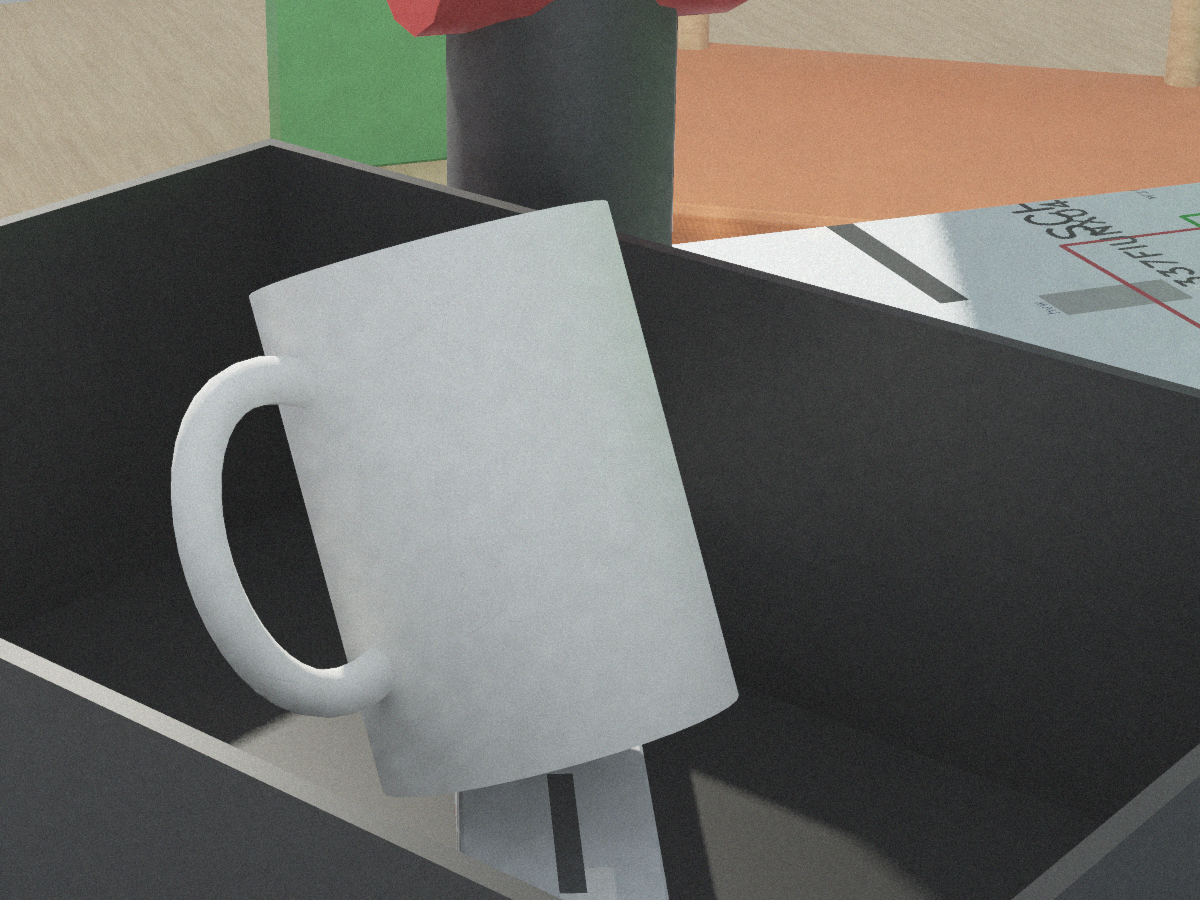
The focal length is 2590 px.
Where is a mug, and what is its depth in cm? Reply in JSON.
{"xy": [470, 505], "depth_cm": 52.1}
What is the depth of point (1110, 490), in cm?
61.0
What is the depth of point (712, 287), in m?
0.668
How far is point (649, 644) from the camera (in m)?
0.530
